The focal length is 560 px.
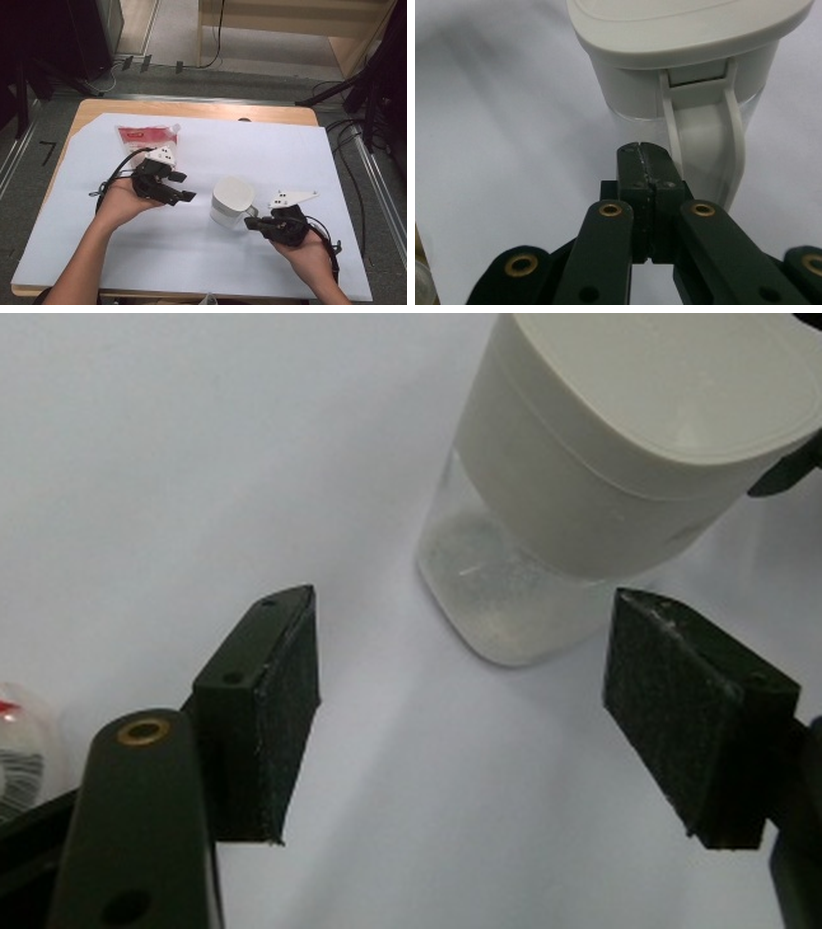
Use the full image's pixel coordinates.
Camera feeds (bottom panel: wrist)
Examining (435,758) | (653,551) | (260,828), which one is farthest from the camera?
(435,758)

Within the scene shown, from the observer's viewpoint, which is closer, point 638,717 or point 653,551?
point 638,717

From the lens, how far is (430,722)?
0.20 metres

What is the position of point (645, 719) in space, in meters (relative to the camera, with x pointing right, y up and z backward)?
(0.039, -0.017, -0.093)

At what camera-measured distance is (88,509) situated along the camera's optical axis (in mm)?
212

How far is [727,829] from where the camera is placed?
0.08m

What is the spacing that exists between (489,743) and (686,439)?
11.7cm

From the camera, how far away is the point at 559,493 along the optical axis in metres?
0.15

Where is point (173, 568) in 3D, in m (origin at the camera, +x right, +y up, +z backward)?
(-0.089, 0.020, -0.208)

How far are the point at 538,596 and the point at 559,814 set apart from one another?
76 mm

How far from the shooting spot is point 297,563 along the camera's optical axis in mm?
219

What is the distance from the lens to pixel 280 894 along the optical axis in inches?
6.50

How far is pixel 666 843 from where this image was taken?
0.643 feet

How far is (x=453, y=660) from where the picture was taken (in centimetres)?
21.2

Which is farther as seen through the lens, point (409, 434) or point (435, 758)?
point (409, 434)

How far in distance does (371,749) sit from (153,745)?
12.7 cm

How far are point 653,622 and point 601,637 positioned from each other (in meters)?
0.14
